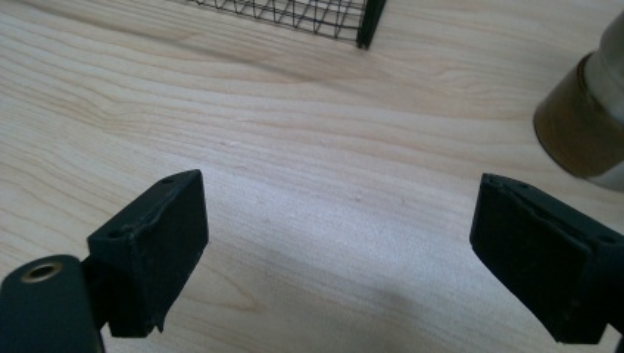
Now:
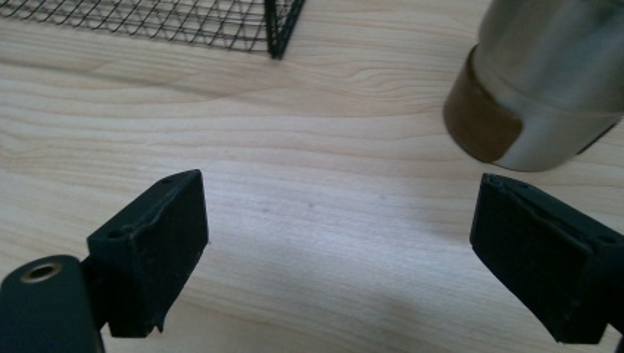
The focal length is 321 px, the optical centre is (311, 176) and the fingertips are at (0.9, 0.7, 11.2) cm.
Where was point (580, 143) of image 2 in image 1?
out of view
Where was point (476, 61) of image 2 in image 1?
[588, 71]
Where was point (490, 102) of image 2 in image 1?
[605, 115]
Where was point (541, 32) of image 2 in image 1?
out of view
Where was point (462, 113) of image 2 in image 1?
[563, 125]
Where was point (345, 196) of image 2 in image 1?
[434, 194]
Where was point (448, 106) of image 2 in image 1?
[540, 116]
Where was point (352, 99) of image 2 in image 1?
[440, 98]
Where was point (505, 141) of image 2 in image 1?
[612, 159]
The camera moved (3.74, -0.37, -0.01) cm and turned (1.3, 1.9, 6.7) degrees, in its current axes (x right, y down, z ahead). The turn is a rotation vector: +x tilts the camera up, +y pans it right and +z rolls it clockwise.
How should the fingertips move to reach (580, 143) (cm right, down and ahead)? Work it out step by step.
Same point in image 1: out of view, so can't triangulate
Estimated depth ~ 13.8 cm
Right of the camera = (x - centre x) * depth / focal length = (580 - 311) * 13.8 / 321 = 11.6 cm
Down from the camera = (y - centre y) * depth / focal length = (143 - 176) * 13.8 / 321 = -1.4 cm
Offset = (right, down, depth) - fingertips = (11.6, -1.4, 13.8) - (0.9, 0.7, 11.2) = (10.7, -2.1, 2.6) cm
Between the fingers? no
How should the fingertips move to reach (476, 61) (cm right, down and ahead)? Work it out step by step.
Same point in image 1: (588, 71)
Lens distortion: small
Corrected for the turn = (588, 71) rotated by (-1.3, -1.9, -6.7) degrees = (555, 52)
Parallax in x = 555 - 476 = 79 px
Pixels from centre = 555 - 311 = 244 px
Depth = (focal length * move right - pixels from centre * move ahead) / parallax = (321 * 3.74 - 244 * (-0.01)) / 79 = (1200.54 - (-2.44)) / 79 = 1202.98 / 79 = 15.2 cm
Right of the camera = (x - centre x) * depth / focal length = (476 - 311) * 15.2 / 321 = 7.8 cm
Down from the camera = (y - centre y) * depth / focal length = (61 - 176) * 15.2 / 321 = -5.4 cm
Offset = (right, down, depth) - fingertips = (7.8, -5.4, 15.2) - (0.9, 0.7, 11.2) = (6.9, -6.1, 4.0) cm
Between the fingers? no
